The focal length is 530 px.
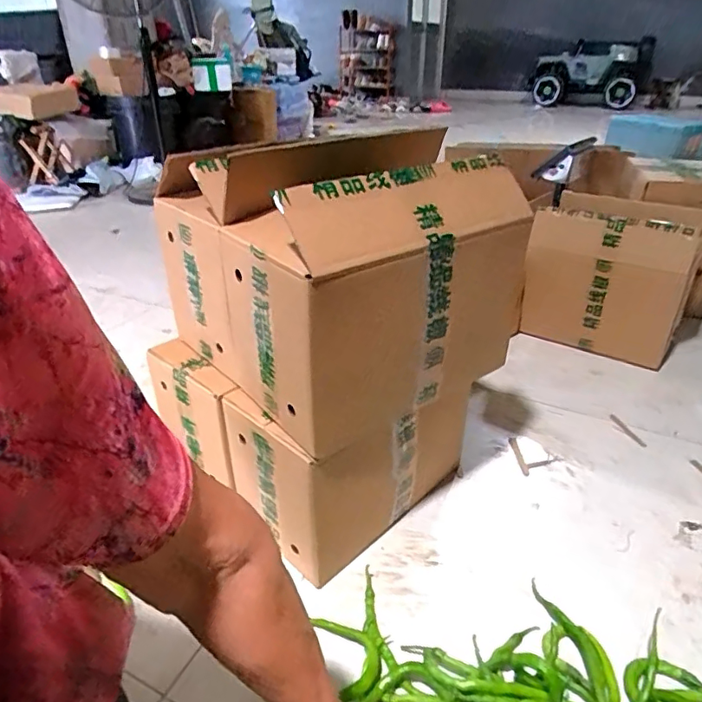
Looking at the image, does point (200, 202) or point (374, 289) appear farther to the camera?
point (200, 202)

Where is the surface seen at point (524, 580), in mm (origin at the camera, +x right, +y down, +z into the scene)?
(249, 329, 755)

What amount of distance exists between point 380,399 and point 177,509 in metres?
0.375

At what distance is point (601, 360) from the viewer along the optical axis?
1289mm

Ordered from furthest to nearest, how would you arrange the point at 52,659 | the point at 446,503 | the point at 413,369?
the point at 446,503
the point at 413,369
the point at 52,659

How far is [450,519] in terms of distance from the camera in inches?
33.76

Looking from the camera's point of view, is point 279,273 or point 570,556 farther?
point 570,556

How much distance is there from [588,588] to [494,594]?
5.34 inches

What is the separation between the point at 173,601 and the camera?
34.9cm

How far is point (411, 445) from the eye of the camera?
77.7cm

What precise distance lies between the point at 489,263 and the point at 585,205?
0.770 meters

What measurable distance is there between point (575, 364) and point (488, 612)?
0.740 m

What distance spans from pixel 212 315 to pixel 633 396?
0.924 meters

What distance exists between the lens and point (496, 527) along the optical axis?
847 millimetres

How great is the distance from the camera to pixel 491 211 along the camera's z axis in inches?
25.58

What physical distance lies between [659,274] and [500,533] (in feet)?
2.638

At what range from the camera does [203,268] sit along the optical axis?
0.716 meters

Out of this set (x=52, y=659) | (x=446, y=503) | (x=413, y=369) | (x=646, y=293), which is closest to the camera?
(x=52, y=659)

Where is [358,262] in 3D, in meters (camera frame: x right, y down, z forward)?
(0.007, -0.089, 0.529)

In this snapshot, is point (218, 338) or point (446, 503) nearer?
point (218, 338)

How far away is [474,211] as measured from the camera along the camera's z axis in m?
0.631

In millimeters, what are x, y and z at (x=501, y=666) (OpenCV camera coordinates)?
(177, 372, 620)

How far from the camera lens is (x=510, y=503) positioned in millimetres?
893
